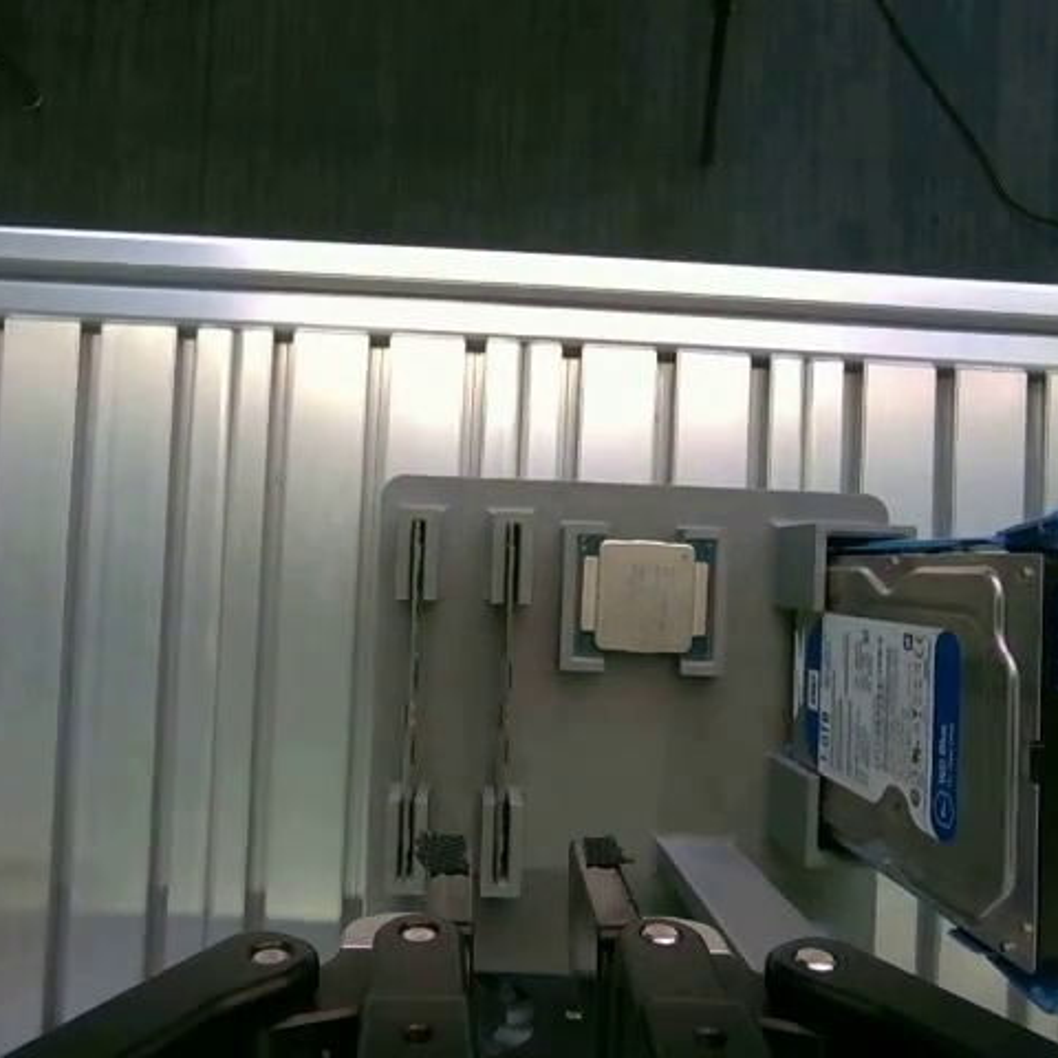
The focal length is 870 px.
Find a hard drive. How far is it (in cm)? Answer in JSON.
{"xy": [973, 772], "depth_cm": 22.7}
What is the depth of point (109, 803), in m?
0.35
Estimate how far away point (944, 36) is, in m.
1.28
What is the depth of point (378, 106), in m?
1.23
